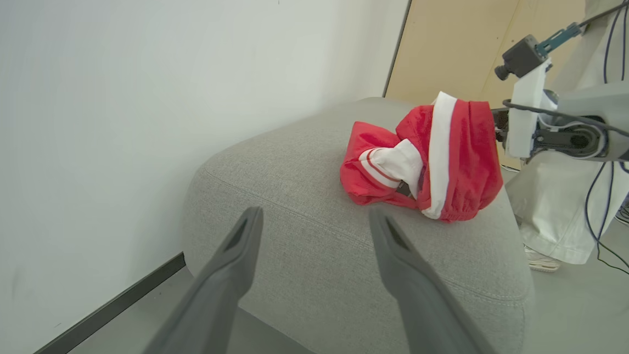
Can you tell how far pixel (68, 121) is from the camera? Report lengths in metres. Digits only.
0.330

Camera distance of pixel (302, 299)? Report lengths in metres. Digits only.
0.358

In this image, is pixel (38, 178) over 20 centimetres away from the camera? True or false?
True

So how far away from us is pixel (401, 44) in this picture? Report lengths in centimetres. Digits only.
130.8

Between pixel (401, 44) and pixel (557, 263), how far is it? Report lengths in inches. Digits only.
43.9

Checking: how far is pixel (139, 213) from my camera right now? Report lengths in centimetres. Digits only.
47.8

